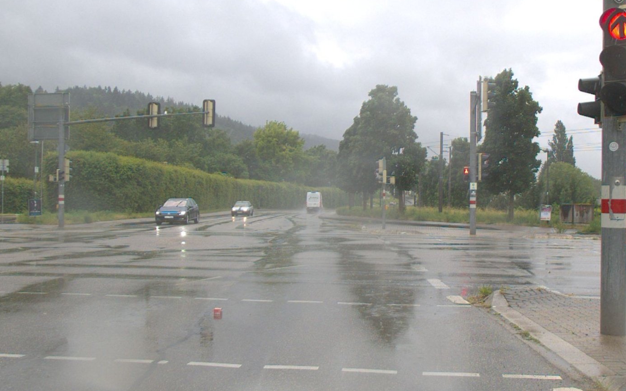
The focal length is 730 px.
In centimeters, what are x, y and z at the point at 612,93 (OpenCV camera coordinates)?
(329, -107, 792)

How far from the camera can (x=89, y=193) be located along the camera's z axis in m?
49.4

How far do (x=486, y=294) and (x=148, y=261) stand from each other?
332 inches

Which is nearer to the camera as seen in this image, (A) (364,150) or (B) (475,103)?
(B) (475,103)

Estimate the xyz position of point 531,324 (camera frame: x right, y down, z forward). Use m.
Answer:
(2.57, 1.45, 8.53)

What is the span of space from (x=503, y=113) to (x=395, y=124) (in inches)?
389

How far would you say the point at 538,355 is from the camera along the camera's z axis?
6925 mm

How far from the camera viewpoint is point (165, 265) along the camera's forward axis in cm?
1594

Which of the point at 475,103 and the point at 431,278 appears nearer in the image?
the point at 431,278

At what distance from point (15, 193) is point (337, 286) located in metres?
50.4

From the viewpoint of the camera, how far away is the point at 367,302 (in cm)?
1035

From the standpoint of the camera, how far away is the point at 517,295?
414 inches

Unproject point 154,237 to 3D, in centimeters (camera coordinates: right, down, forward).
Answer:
(-569, 145, 2644)

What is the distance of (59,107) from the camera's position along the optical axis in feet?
129

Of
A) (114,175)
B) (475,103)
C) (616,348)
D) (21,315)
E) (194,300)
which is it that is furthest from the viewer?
(114,175)

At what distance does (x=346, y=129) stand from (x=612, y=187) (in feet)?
190

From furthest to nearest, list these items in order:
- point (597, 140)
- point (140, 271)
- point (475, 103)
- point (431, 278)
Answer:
point (475, 103) → point (140, 271) → point (431, 278) → point (597, 140)

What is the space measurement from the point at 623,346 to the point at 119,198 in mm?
47037

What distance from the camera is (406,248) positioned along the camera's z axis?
21.7 metres

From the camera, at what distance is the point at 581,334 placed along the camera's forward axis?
7.94m

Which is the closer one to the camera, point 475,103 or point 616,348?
point 616,348

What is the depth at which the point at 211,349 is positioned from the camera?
7183mm

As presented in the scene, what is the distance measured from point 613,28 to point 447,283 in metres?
5.90
